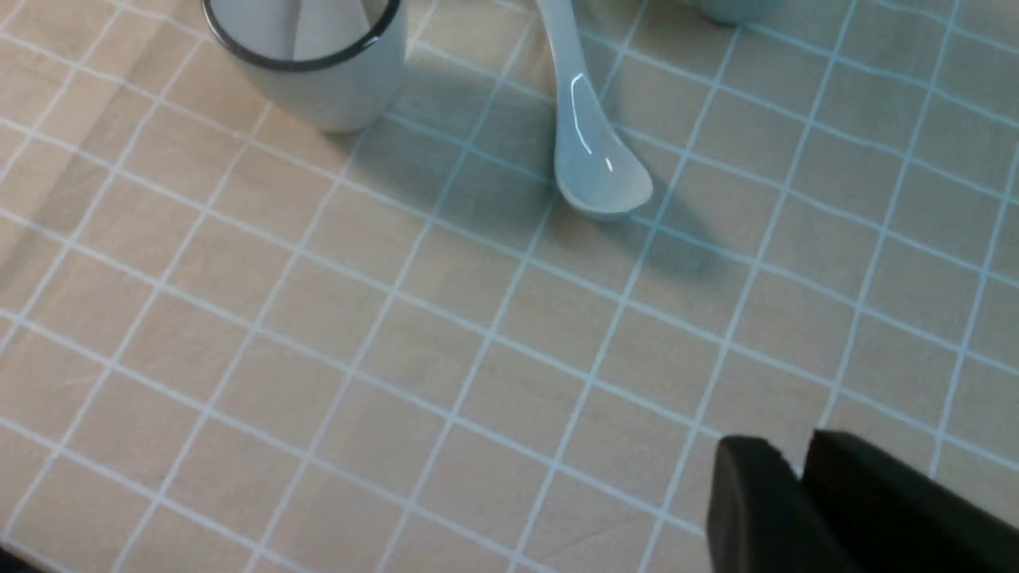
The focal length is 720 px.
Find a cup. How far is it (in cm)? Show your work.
Pixel: (309, 80)
Endpoints: (237, 66), (403, 66)
Apparent span = 403 − 237 = 166 px
Real span ≈ 6.8 cm
Depth = focal length × real span ÷ apparent span = 720 × 6.8 ÷ 166 = 29.5 cm
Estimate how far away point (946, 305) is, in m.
0.324
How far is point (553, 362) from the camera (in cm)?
31.6
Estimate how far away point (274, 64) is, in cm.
26.9
